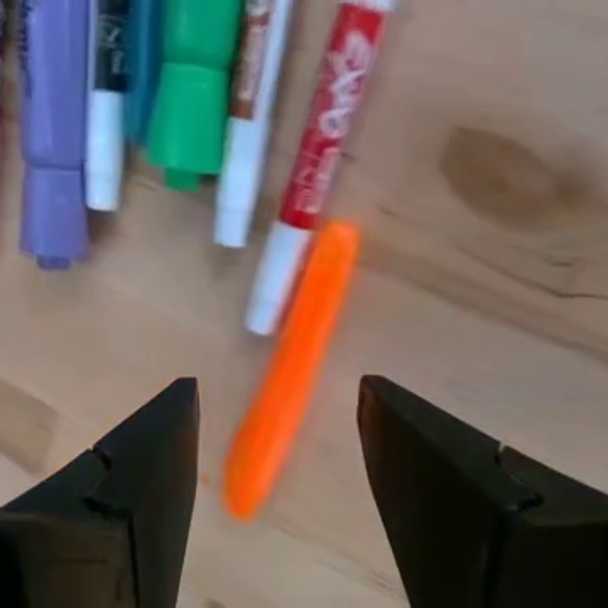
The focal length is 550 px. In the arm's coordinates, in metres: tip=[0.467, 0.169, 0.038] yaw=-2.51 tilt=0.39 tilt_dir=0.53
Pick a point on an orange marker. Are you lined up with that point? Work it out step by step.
Orange marker: at (269, 428)
Spot straight below the gripper: (325, 339)
Offset right in the picture: about -0.013 m
Offset up in the picture: about -0.028 m
Picture right, in the arm's axes = (cos(yaw), sin(yaw)) = (cos(-2.51), sin(-2.51)) = (-0.807, -0.590)
Picture up, in the arm's axes = (-sin(yaw), cos(yaw)) = (0.590, -0.807)
Move = offset right * picture right + offset up * picture up = -0.013 * (-0.807, -0.590) + (-0.028) * (0.590, -0.807) = (-0.006, 0.030) m
Goal = tip + move = (0.467, 0.169) + (-0.006, 0.030) = (0.461, 0.199) m
Distance to move = sqrt((-0.006)^2 + 0.030^2) = 0.031 m
Lined up (within 0.02 m)? 0.031 >= 0.02, so no
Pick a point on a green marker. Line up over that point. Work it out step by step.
Green marker: at (186, 134)
Spot straight below the gripper: (325, 339)
Offset right in the picture: about -0.033 m
Offset up in the picture: about 0.049 m
Picture right, in the arm's axes = (cos(yaw), sin(yaw)) = (cos(-2.51), sin(-2.51)) = (-0.807, -0.590)
Picture up, in the arm's axes = (-sin(yaw), cos(yaw)) = (0.590, -0.807)
Move = offset right * picture right + offset up * picture up = -0.033 * (-0.807, -0.590) + 0.049 * (0.590, -0.807) = (0.056, -0.020) m
Goal = tip + move = (0.467, 0.169) + (0.056, -0.020) = (0.523, 0.149) m
Distance to move = sqrt(0.056^2 + (-0.020)^2) = 0.059 m
Lined up already (within 0.02 m)? 0.059 >= 0.02, so no
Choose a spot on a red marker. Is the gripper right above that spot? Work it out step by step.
Red marker: at (363, 32)
Spot straight below the gripper: (325, 339)
Offset right in the picture: about 0.004 m
Offset up in the picture: about 0.070 m
Picture right, in the arm's axes = (cos(yaw), sin(yaw)) = (cos(-2.51), sin(-2.51)) = (-0.807, -0.590)
Picture up, in the arm's axes = (-sin(yaw), cos(yaw)) = (0.590, -0.807)
Move = offset right * picture right + offset up * picture up = 0.004 * (-0.807, -0.590) + 0.070 * (0.590, -0.807) = (0.038, -0.059) m
Goal = tip + move = (0.467, 0.169) + (0.038, -0.059) = (0.505, 0.110) m
Distance to move = sqrt(0.038^2 + (-0.059)^2) = 0.070 m
Lined up (within 0.02 m)? 0.070 >= 0.02, so no
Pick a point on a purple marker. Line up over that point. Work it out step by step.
Purple marker: at (51, 39)
Spot straight below the gripper: (325, 339)
Offset right in the picture: about -0.067 m
Offset up in the picture: about 0.071 m
Picture right, in the arm's axes = (cos(yaw), sin(yaw)) = (cos(-2.51), sin(-2.51)) = (-0.807, -0.590)
Picture up, in the arm's axes = (-sin(yaw), cos(yaw)) = (0.590, -0.807)
Move = offset right * picture right + offset up * picture up = -0.067 * (-0.807, -0.590) + 0.071 * (0.590, -0.807) = (0.096, -0.018) m
Goal = tip + move = (0.467, 0.169) + (0.096, -0.018) = (0.563, 0.151) m
Distance to move = sqrt(0.096^2 + (-0.018)^2) = 0.098 m
Lined up already (within 0.02 m)? 0.098 >= 0.02, so no
